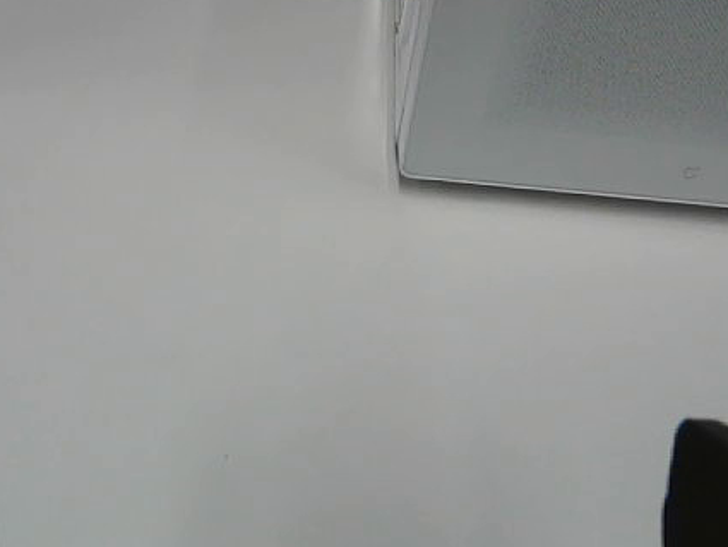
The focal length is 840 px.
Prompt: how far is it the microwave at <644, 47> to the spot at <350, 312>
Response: 20.0 centimetres

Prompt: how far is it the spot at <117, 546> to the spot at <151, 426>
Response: 5.9 centimetres

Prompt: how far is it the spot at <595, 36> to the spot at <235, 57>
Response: 27.0 centimetres

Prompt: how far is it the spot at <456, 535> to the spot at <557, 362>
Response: 11.0 centimetres

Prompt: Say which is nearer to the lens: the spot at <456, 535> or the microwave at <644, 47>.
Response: The spot at <456, 535>

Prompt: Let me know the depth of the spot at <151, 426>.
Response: 39.4 centimetres

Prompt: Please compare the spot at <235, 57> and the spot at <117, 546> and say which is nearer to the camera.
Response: The spot at <117, 546>

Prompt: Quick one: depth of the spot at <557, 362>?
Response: 43.5 centimetres

